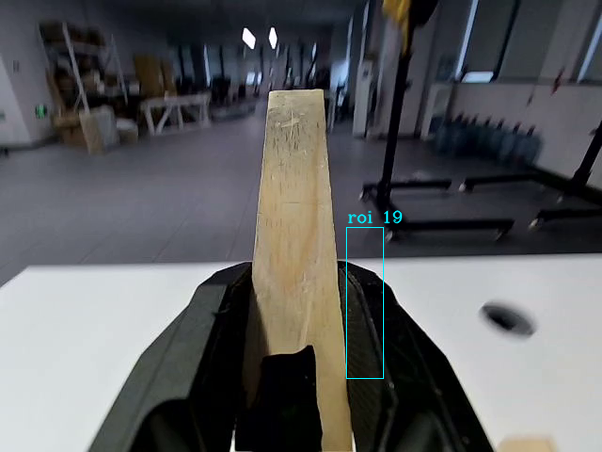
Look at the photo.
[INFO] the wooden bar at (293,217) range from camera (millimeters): 99
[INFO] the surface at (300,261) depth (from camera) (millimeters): 89
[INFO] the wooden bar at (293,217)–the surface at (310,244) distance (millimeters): 13
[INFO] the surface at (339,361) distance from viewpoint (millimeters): 75
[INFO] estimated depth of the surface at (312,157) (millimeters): 114
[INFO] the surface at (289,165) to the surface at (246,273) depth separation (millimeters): 28
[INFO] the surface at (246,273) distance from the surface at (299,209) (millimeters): 31
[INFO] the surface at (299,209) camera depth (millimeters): 101
